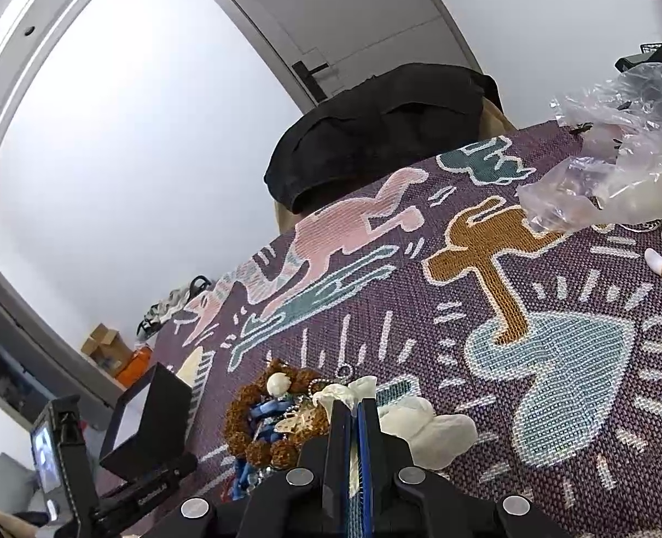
deeper of point (263,454) and point (141,472) = Point (141,472)
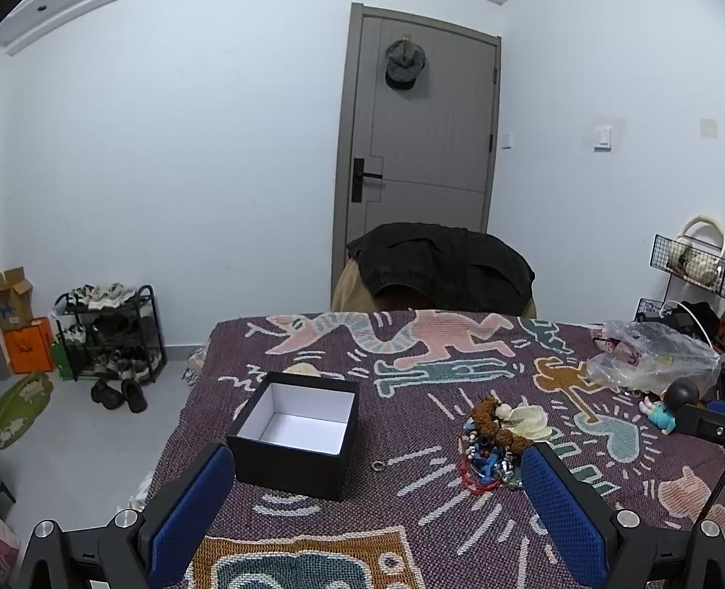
deeper of point (333,344) and point (293,185) = Point (293,185)
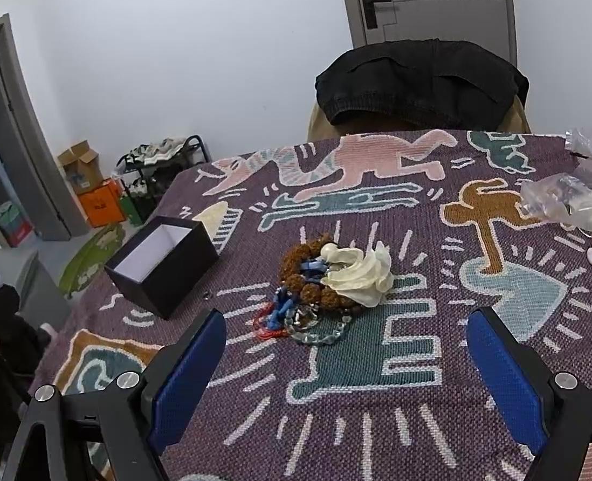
deeper of point (450,362) and point (322,50) = Point (322,50)
